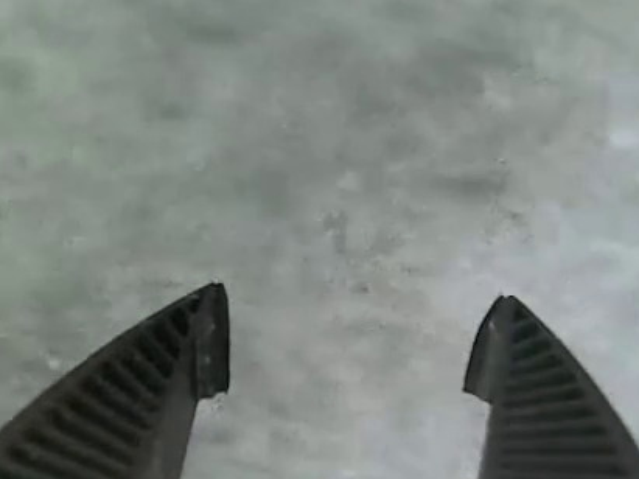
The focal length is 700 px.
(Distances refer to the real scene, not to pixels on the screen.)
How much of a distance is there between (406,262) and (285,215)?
29 mm

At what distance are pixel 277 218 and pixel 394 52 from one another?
0.04m

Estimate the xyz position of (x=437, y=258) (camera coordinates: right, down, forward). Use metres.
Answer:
(0.026, 0.004, 0.157)

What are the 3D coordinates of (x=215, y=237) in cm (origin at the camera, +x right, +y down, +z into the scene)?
(-2.2, 0.0, 14.5)

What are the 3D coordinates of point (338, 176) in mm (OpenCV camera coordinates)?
(4, -13, 147)

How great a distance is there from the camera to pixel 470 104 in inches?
5.85

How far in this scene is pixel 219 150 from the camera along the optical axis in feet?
0.46

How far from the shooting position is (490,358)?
0.385 feet

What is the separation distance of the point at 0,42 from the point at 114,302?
0.06 m

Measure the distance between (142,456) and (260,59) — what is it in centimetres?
7.9

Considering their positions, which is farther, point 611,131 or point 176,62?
point 611,131

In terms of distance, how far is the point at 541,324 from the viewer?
0.388 ft

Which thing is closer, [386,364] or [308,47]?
[308,47]

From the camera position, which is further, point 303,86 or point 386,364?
point 386,364

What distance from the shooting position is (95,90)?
0.431 ft

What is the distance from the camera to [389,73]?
0.14 meters

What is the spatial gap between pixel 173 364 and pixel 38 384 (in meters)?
0.06

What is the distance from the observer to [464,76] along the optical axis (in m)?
0.15

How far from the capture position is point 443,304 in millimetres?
160

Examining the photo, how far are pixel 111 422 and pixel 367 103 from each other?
0.269ft

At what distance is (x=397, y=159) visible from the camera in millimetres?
149
